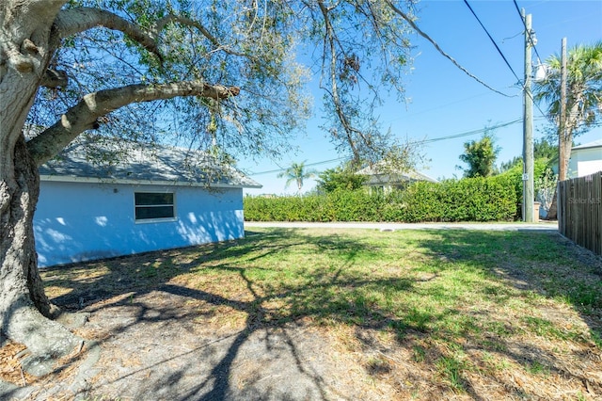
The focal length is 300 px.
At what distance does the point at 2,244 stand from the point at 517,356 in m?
5.04

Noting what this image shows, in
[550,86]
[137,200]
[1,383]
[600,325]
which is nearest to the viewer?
[1,383]

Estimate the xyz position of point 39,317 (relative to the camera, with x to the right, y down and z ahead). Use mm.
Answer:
(-2706, 1214, 3102)

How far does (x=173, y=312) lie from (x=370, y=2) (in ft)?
17.9

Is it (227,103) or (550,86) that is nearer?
(227,103)

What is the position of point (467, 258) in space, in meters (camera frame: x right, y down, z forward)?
(3.83, 1.34, 6.91)

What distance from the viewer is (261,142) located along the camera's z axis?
6.29 m

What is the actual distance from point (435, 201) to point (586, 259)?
10.6m

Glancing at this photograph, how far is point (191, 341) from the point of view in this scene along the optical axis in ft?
10.6

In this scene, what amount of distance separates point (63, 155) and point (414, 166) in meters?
8.12

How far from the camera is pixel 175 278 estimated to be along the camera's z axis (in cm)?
607

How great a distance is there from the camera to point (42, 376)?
2.57 metres

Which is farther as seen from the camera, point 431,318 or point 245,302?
point 245,302

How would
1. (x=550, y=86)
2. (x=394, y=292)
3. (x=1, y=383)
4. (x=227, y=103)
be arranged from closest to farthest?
(x=1, y=383), (x=394, y=292), (x=227, y=103), (x=550, y=86)

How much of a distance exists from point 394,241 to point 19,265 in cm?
922

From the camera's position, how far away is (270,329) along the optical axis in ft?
11.3

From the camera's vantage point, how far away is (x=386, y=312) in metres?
3.85

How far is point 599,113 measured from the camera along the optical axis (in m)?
13.9

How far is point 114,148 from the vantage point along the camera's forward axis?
618 cm

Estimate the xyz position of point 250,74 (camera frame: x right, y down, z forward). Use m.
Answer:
(-0.96, -2.40, 5.73)

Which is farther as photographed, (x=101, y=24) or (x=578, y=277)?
(x=578, y=277)

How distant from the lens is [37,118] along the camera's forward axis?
213 inches

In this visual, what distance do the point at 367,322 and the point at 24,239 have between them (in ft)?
12.7
